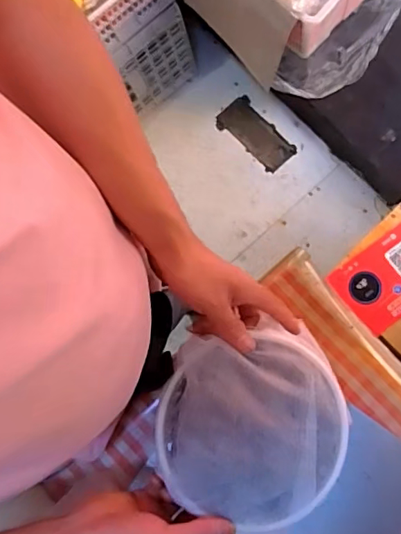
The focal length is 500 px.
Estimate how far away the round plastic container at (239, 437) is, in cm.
45.5
